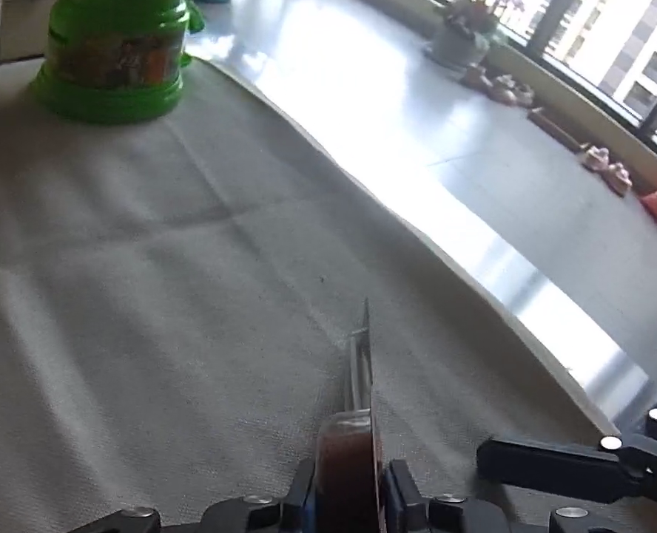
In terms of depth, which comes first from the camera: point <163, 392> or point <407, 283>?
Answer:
point <163, 392>
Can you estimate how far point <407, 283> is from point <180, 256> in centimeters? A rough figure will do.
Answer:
10
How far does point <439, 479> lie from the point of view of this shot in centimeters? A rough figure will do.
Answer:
18
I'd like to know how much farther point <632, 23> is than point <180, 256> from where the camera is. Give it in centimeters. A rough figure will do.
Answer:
197
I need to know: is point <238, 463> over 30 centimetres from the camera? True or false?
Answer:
False.
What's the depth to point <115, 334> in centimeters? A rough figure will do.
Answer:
18
